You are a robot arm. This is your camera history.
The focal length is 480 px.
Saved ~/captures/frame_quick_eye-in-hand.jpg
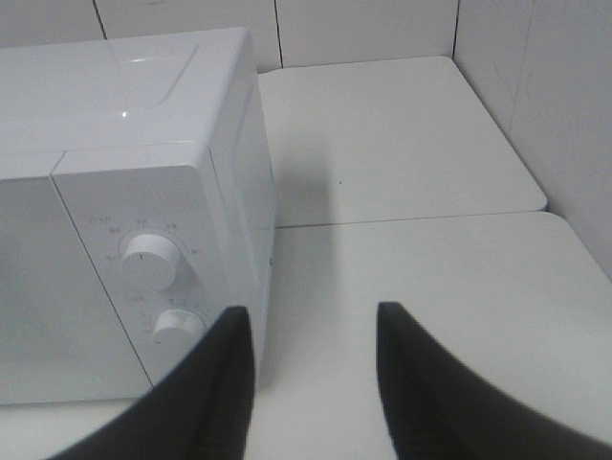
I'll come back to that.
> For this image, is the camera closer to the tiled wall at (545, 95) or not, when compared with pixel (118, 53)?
No.
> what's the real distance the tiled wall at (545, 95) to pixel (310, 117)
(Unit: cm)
Around 37.9 cm.
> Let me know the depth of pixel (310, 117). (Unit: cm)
84.4 cm.
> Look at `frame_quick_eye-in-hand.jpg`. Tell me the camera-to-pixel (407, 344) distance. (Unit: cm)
Somewhere near 9.5 cm.
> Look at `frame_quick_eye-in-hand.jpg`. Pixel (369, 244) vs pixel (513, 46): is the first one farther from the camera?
No.
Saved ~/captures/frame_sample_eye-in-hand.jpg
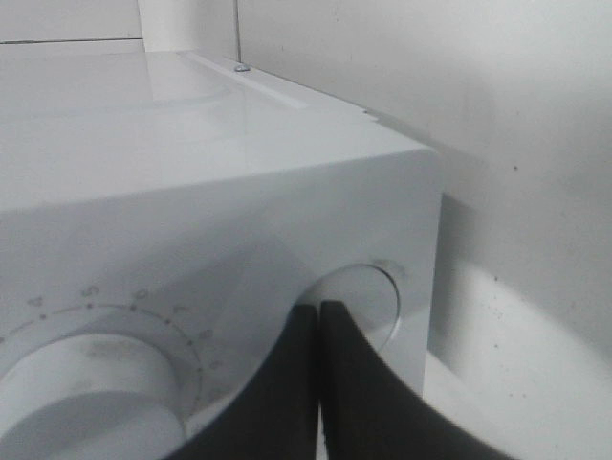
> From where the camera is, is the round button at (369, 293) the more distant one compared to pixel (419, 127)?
No.
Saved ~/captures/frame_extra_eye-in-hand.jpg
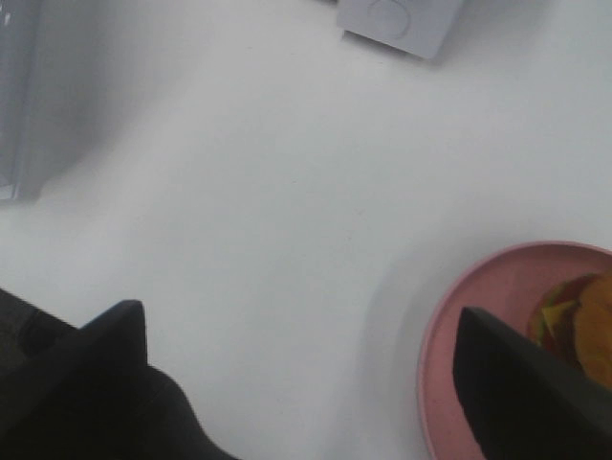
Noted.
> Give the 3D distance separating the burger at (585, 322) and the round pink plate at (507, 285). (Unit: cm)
It's about 6.6 cm.
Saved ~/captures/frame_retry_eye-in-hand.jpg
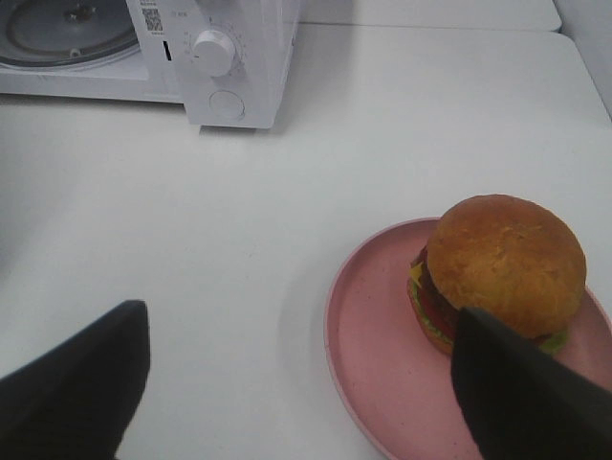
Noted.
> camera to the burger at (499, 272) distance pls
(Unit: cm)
Roughly 28.0 cm from the viewpoint.
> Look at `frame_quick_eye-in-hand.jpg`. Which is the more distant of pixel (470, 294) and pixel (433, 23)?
Pixel (433, 23) is the farther one.
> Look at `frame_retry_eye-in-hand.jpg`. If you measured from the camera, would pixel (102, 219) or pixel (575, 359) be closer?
It's pixel (575, 359).
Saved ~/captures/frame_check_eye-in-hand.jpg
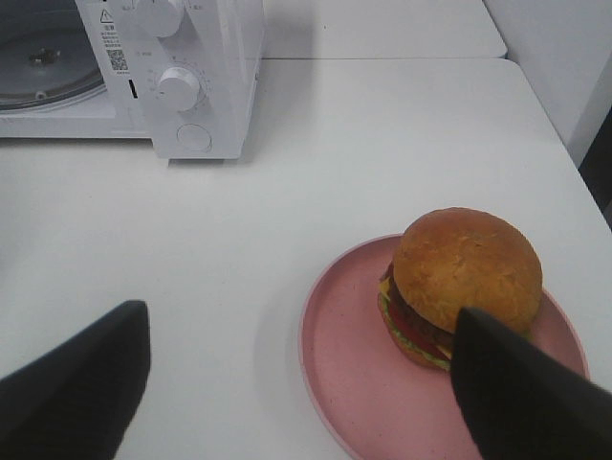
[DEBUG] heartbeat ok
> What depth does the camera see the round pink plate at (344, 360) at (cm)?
It's about 34.9 cm away.
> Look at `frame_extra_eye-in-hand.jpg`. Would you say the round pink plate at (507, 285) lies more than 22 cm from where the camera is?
Yes.
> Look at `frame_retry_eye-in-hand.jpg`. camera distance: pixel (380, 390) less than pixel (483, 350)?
No.
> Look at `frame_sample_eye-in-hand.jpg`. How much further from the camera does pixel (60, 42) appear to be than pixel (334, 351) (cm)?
Around 58.2 cm, I think.
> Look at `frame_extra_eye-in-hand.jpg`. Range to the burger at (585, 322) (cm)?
I'd estimate 25.7 cm.
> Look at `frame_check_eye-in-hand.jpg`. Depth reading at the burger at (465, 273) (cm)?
I'd say 29.5 cm.
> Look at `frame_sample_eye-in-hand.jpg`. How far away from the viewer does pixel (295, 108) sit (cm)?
Estimated at 16.5 cm.
